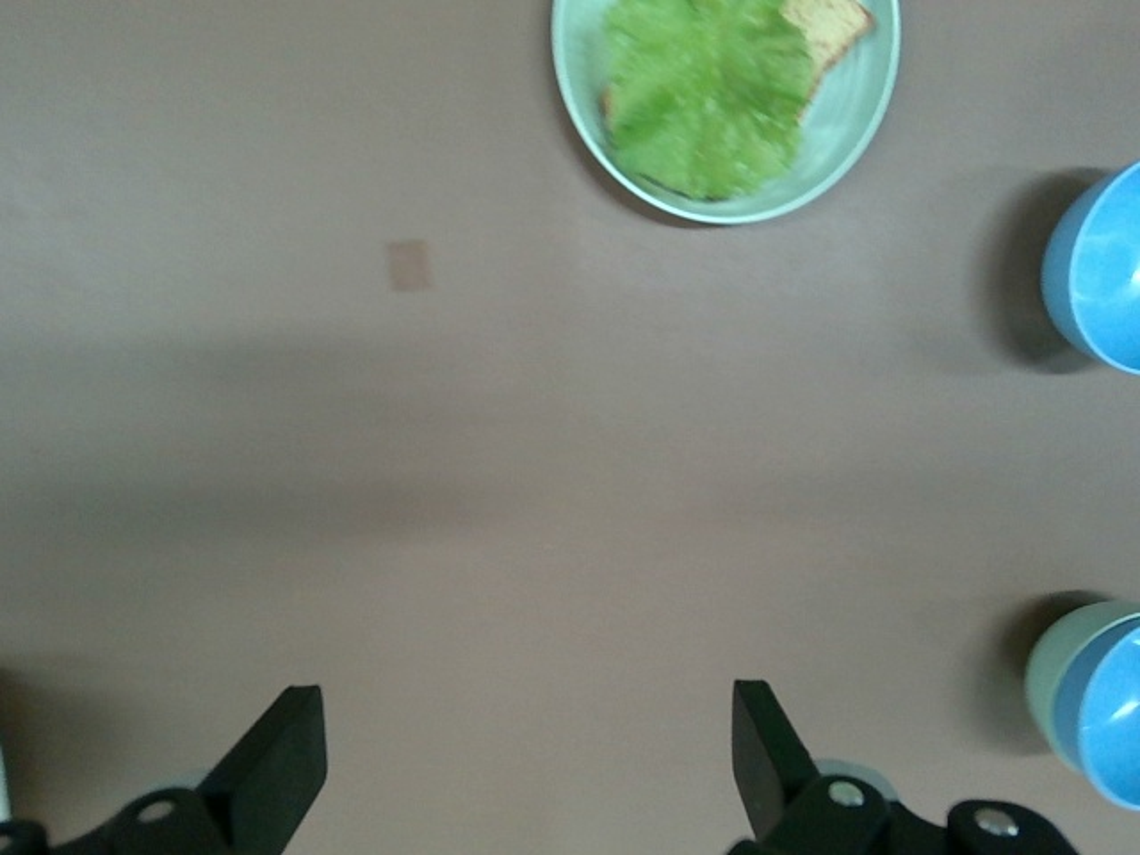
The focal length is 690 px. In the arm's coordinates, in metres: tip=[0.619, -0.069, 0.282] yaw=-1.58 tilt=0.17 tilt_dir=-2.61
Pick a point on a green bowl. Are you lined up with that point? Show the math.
Green bowl: pixel (848, 105)
Going straight down, the gripper lands at: (518, 427)
Error right in the picture ~ 0.202 m
Error up in the picture ~ 0.190 m
Picture right, in the arm's axes = (cos(yaw), sin(yaw)) = (cos(-1.58), sin(-1.58)) = (-0.009, -1.000)
Picture up, in the arm's axes = (-sin(yaw), cos(yaw)) = (1.000, -0.009)
Move = error right * picture right + error up * picture up = 0.202 * (-0.009, -1.000) + 0.190 * (1.000, -0.009) = (0.188, -0.204) m
Target = tip + move = (0.619, -0.069) + (0.188, -0.204) = (0.807, -0.273) m
Length of the move = sqrt(0.188**2 + (-0.204)**2) = 0.277 m
Lined up (within 0.02 m)? 0.277 >= 0.02, so no
